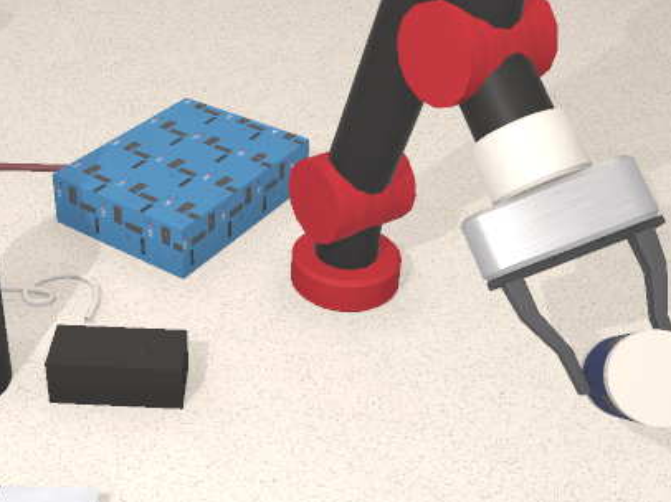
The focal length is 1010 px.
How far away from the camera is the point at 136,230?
95.8cm

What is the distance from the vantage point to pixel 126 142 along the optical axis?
1049 mm

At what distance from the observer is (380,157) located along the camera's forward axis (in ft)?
2.76

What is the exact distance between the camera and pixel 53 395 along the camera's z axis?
803 mm

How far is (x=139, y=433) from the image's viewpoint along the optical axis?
31.04 inches

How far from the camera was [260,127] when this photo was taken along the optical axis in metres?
1.09

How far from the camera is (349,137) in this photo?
838 mm

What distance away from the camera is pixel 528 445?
0.81 metres

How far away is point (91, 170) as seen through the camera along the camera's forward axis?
997 millimetres
